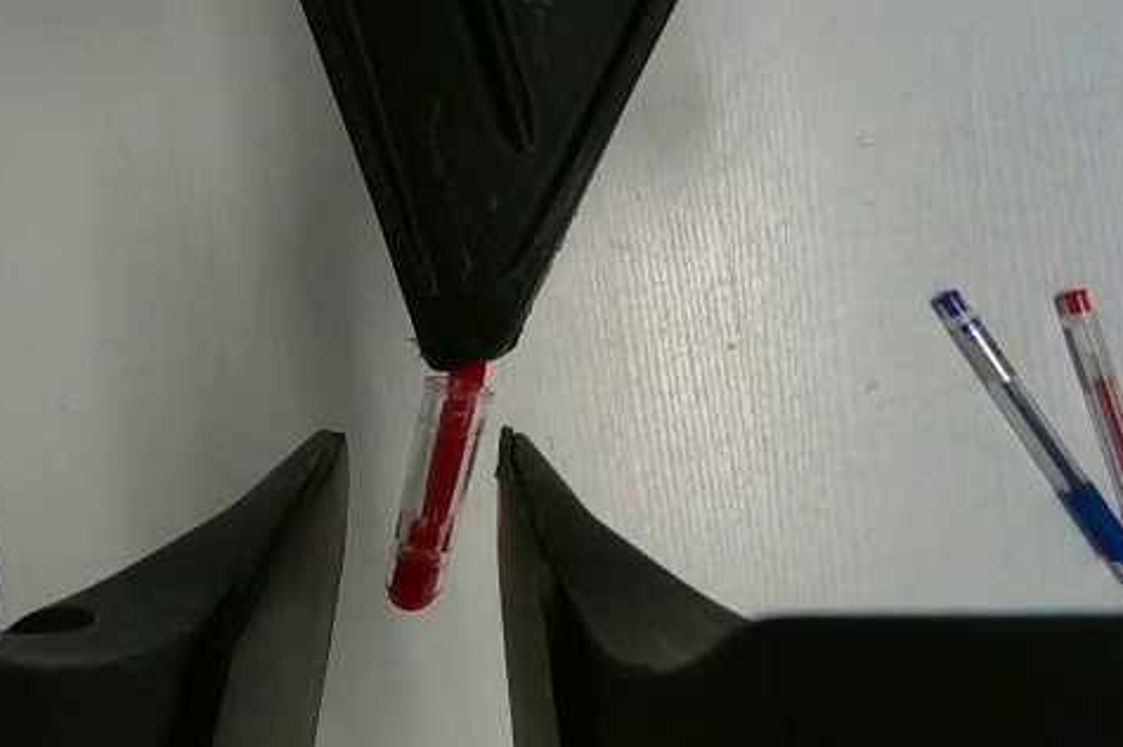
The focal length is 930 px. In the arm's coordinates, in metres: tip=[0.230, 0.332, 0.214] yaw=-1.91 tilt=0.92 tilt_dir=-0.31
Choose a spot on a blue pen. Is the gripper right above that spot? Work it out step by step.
Blue pen: pixel (1076, 490)
Going straight down, the gripper lands at: (420, 455)
Gap right in the image ~ 0.222 m
Gap up in the image ~ -0.026 m
Image right, in the arm's axes = (cos(yaw), sin(yaw)) = (cos(-1.91), sin(-1.91)) = (-0.333, -0.943)
Image up, in the arm's axes = (-sin(yaw), cos(yaw)) = (0.943, -0.333)
Move = gap right * image right + gap up * image up = 0.222 * (-0.333, -0.943) + (-0.026) * (0.943, -0.333) = (-0.098, -0.201) m
Goal = tip + move = (0.230, 0.332) + (-0.098, -0.201) = (0.132, 0.131) m
Length of the move = sqrt((-0.098)**2 + (-0.201)**2) = 0.224 m
Lined up (within 0.02 m)? 0.224 >= 0.02, so no
